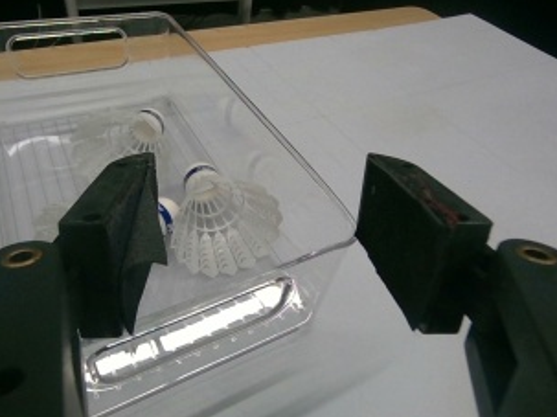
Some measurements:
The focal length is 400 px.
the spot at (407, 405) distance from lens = 20.6 cm
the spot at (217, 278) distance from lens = 23.7 cm
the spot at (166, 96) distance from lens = 35.9 cm
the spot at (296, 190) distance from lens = 21.9 cm
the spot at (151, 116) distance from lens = 28.6 cm
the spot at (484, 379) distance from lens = 7.3 cm
